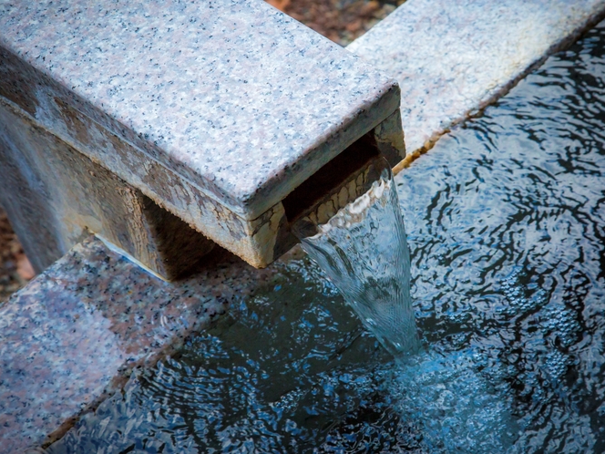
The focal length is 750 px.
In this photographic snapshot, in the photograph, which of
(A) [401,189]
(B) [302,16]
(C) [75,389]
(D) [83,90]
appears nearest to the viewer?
(D) [83,90]

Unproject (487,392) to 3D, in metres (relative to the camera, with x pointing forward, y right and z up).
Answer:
(1.71, 0.43, -0.38)

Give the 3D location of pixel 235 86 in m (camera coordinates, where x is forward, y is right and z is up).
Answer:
(1.46, -0.13, 0.27)

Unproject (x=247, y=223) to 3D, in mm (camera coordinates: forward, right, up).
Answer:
(1350, -98, 6)

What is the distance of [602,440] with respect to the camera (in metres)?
1.60

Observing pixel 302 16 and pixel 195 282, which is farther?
pixel 302 16

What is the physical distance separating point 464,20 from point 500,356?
110 centimetres

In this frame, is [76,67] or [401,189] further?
[401,189]

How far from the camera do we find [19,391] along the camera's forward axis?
67.9 inches

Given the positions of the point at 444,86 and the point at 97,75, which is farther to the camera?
the point at 444,86

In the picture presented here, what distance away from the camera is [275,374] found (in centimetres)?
178

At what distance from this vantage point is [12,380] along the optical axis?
1.74m

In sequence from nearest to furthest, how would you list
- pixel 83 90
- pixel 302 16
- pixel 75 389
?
pixel 83 90 < pixel 75 389 < pixel 302 16

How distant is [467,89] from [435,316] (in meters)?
0.72

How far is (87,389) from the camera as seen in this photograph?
1.73 m

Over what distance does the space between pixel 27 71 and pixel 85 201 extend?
0.41 meters

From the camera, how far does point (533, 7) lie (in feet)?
7.65

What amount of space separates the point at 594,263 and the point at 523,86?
2.07ft

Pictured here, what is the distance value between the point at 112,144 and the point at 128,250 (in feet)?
1.54

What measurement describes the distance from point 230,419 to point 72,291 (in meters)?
0.52

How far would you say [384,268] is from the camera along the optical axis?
1.78 metres

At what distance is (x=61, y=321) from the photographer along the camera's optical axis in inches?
72.6

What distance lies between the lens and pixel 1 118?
1.84 m
